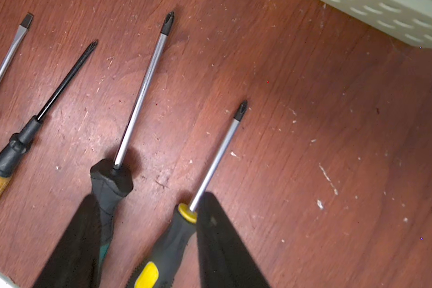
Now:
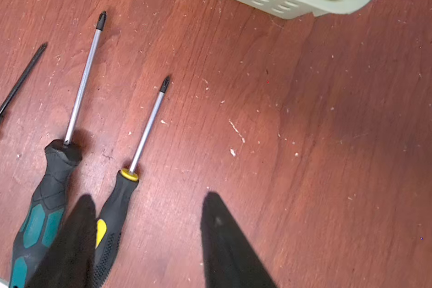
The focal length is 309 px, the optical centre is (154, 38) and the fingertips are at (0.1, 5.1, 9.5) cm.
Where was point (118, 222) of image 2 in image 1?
[171, 269]
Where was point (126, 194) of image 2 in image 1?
[184, 238]
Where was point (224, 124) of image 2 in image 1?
[312, 168]
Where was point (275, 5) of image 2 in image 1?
[418, 33]
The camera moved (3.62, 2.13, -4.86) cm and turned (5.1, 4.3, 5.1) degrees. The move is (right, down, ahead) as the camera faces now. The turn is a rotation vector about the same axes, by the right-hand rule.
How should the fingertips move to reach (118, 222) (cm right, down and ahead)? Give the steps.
In image 1: (171, 269)
Lens distortion: small
With the camera's turn undone = (171, 269) rotated by (-5.1, -4.3, -5.1) degrees = (171, 312)
Disparity in y = 312 - 222 = 90 px
Pixels from centre = 312 - 38 = 274 px
Depth = (focal length × move down - pixels from centre × move ahead) / disparity = (309 × 2.13 - 274 × (-4.86)) / 90 = (658.17 - (-1331.64)) / 90 = 1989.81 / 90 = 22.1 cm
Right of the camera ≈ -2.6 cm
Down from the camera ≈ 12.3 cm
From the fingertips = (right, down, depth) - fingertips = (-2.6, 12.3, 22.1) - (0.1, 5.1, 9.5) = (-2.7, 7.2, 12.6) cm
Between the fingers? no
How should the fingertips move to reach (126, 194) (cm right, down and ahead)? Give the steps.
In image 1: (184, 238)
Lens distortion: small
With the camera's turn undone = (184, 238) rotated by (-5.1, -4.3, -5.1) degrees = (182, 275)
Disparity in y = 275 - 194 = 81 px
Pixels from centre = 275 - 38 = 237 px
Depth = (focal length × move down - pixels from centre × move ahead) / disparity = (309 × 2.13 - 237 × (-4.86)) / 81 = (658.17 - (-1151.82)) / 81 = 1809.99 / 81 = 22.3 cm
Right of the camera ≈ -2.0 cm
Down from the camera ≈ 10.5 cm
From the fingertips = (right, down, depth) - fingertips = (-2.0, 10.5, 22.3) - (0.1, 5.1, 9.5) = (-2.1, 5.4, 12.8) cm
Between the fingers? no
